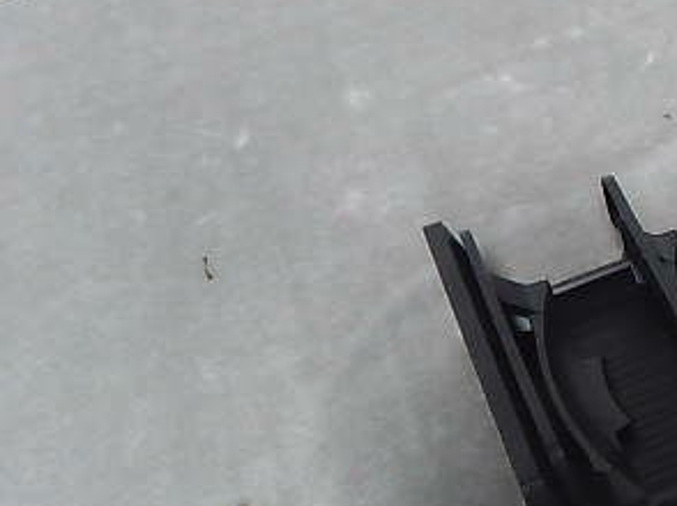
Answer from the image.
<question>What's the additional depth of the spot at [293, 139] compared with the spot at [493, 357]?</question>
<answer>~0.202m</answer>
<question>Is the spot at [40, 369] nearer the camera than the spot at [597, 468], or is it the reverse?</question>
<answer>The spot at [597, 468]</answer>
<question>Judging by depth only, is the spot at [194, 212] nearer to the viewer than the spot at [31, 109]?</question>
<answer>Yes</answer>
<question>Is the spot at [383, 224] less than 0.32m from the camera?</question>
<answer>No</answer>
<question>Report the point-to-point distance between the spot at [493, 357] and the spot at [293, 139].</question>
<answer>~0.237m</answer>
